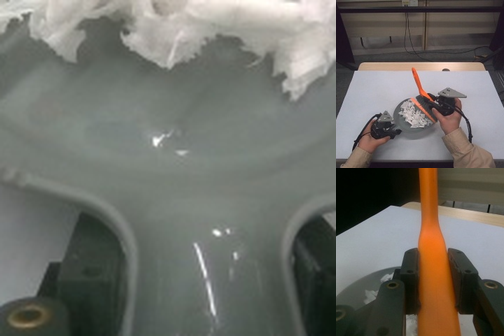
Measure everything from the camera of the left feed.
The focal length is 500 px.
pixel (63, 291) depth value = 0.072 meters
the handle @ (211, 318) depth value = 0.075 meters
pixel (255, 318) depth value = 0.075 meters
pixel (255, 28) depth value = 0.141 meters
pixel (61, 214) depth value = 0.108 meters
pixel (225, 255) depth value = 0.082 meters
